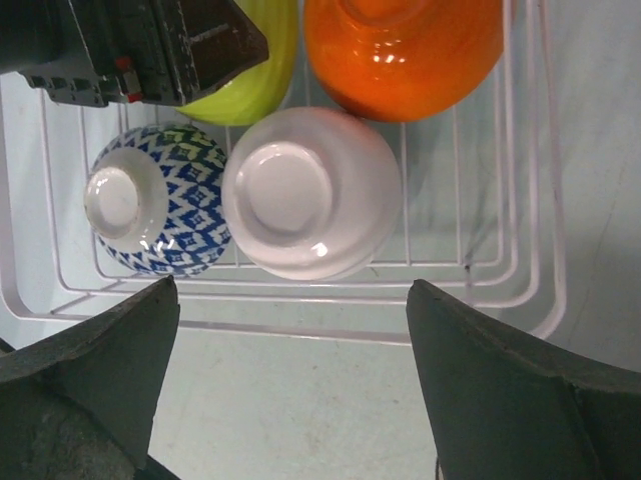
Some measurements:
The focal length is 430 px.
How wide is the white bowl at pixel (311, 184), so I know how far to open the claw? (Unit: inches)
Probably around 4.0 in.
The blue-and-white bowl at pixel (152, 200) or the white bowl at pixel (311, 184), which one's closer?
The white bowl is the nearer one.
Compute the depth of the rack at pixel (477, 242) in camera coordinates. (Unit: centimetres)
Close to 26.6 cm.
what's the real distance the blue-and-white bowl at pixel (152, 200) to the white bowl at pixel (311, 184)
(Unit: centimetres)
I'd say 10.7 cm.
